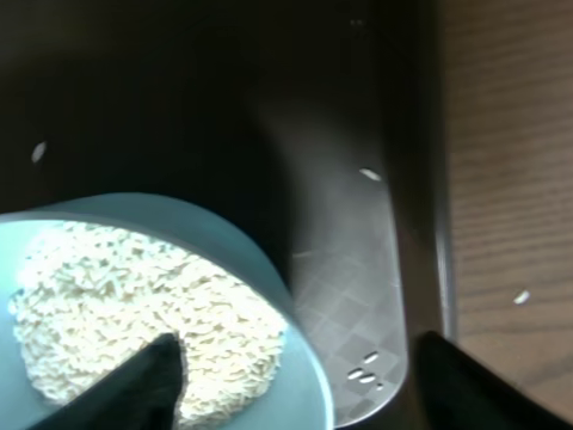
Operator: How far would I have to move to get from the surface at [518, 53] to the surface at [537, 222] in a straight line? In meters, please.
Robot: 0.056 meters
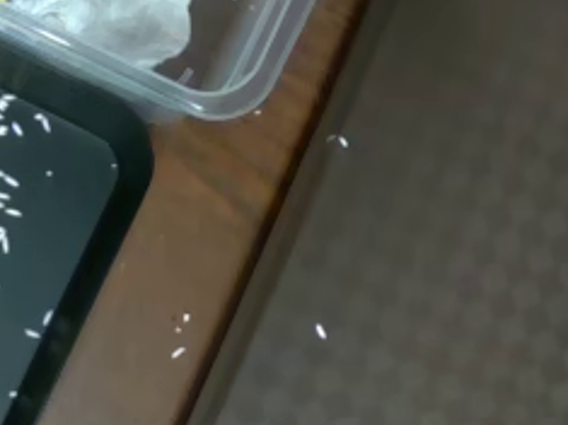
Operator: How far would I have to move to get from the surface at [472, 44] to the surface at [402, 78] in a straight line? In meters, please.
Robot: 0.038 meters
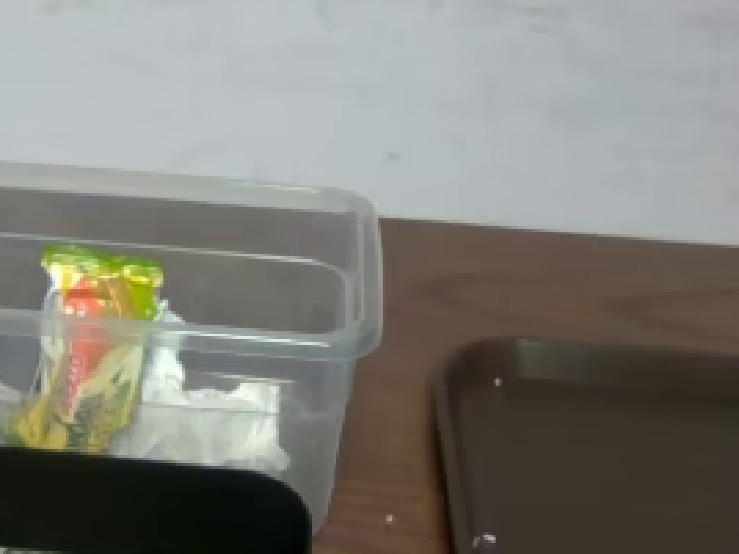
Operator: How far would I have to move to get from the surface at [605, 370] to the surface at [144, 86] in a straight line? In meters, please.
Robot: 0.338 meters
